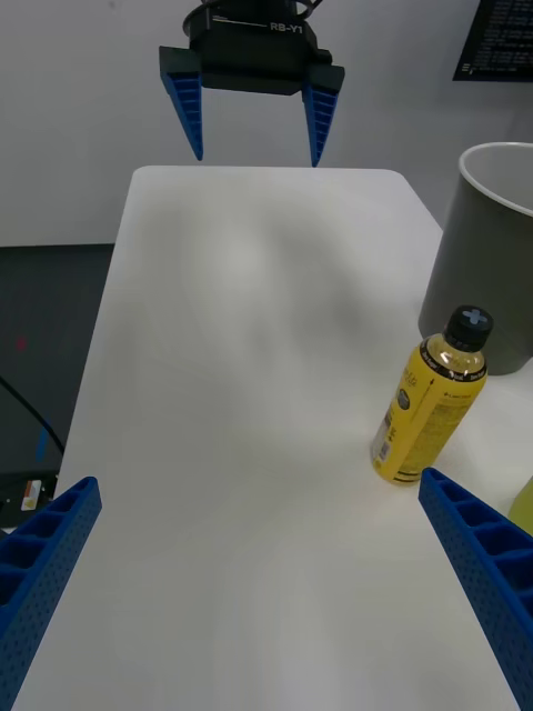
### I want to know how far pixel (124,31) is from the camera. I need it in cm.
Maybe 142 cm.

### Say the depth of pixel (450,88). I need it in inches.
About 67 in.

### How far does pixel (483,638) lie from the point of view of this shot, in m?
It's 0.36 m away.

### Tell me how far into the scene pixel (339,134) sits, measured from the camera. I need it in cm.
Roughly 178 cm from the viewpoint.

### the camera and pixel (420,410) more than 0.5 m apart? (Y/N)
N

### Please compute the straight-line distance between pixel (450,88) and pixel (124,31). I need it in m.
approx 1.23 m

